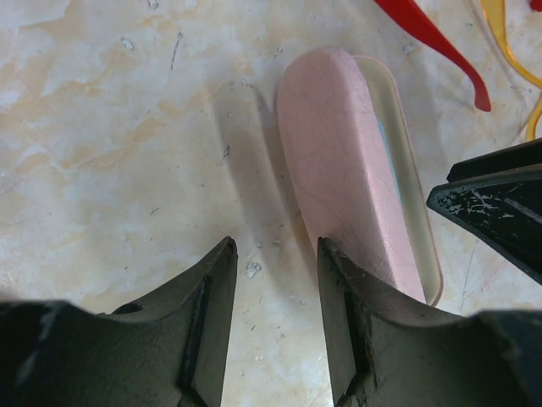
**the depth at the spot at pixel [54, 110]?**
14.7 centimeters

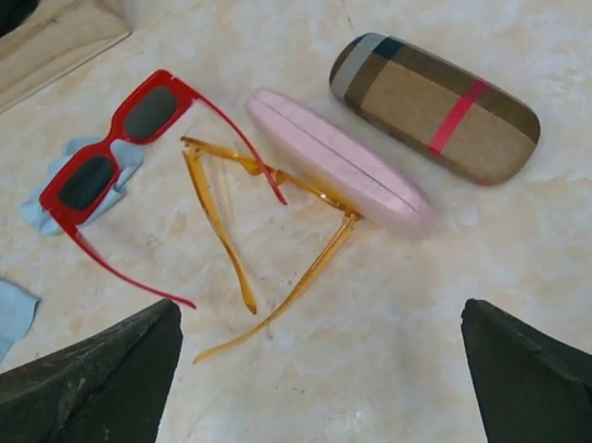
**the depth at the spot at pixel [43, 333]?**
40.4 centimeters

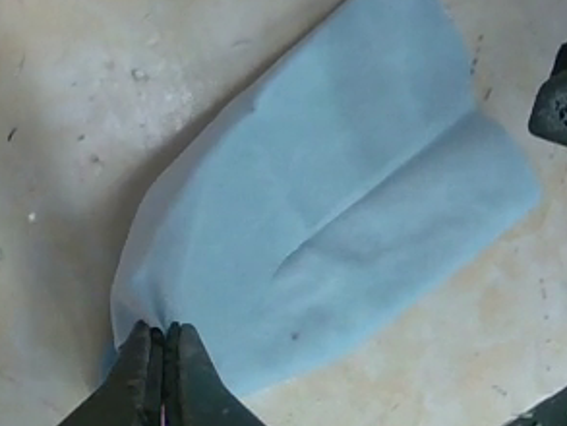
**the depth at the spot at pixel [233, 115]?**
18.3 centimeters

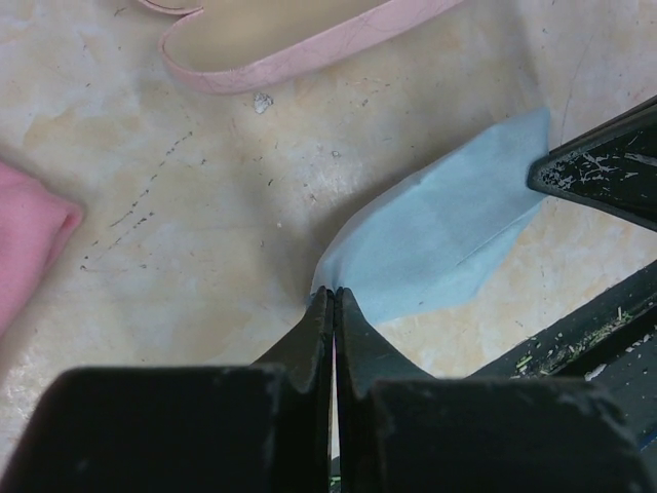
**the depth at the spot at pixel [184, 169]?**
16.2 centimeters

